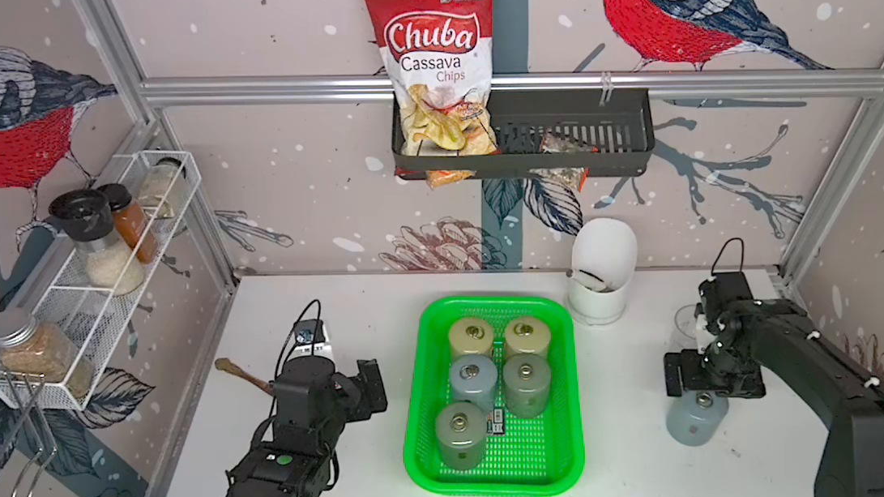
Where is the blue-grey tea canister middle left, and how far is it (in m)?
(472, 378), 0.951 m
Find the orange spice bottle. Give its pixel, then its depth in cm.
(131, 223), 76.5 cm
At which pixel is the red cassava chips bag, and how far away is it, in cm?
(443, 82), 85.4 cm
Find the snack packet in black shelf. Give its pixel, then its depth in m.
(575, 177), 0.911 m
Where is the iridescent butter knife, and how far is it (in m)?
(220, 363), 1.082 m
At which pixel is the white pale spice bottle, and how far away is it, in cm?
(160, 182), 87.3 cm
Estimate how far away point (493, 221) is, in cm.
120.4
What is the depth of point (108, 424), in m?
0.894
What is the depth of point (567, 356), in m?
0.978
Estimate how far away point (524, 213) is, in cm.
118.5
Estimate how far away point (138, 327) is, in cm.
96.8
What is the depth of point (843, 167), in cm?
105.4
